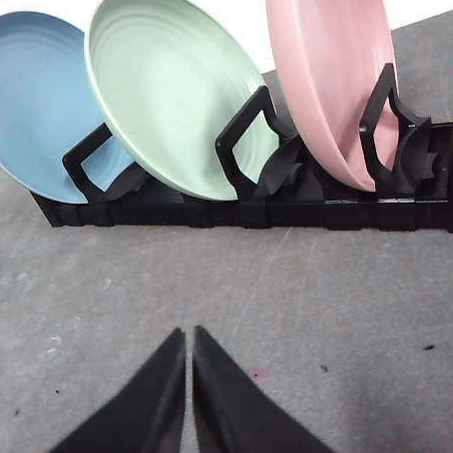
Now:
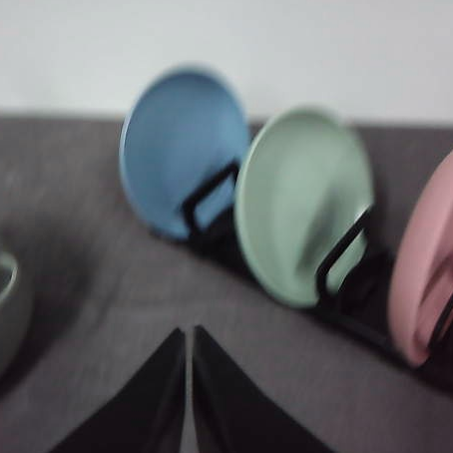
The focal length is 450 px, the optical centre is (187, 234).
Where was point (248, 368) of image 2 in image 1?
[176, 297]
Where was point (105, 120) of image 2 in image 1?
hidden
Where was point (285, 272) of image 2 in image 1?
[192, 174]
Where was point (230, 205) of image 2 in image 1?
[130, 165]
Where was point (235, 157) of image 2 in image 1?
hidden
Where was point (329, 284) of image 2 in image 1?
[248, 180]
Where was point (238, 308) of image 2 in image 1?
[156, 249]
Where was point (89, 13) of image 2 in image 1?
out of view
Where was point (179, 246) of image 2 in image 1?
[83, 225]
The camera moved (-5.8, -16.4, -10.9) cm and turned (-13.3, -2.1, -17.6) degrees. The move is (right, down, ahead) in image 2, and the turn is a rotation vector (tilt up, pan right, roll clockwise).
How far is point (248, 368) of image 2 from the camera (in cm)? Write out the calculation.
Match in image 1: (176, 297)
Lens distortion: small
Corrected for the turn = (176, 297) rotated by (13.3, 2.1, 17.6) degrees = (190, 190)
Parallax in y = 190 − 368 = -178 px
Pixels from centre = 190 − 234 = -44 px
Depth = (focal length × move down − pixels from centre × move ahead) / parallax = (450 × (-16.4) − (-44) × (-10.9)) / (-178) = (-7380 − 479.6) / (-178) = -7859.6 / (-178) = 44.2 cm
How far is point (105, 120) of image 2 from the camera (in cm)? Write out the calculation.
Match in image 1: hidden, so can't triangulate
Depth ≈ 82.8 cm
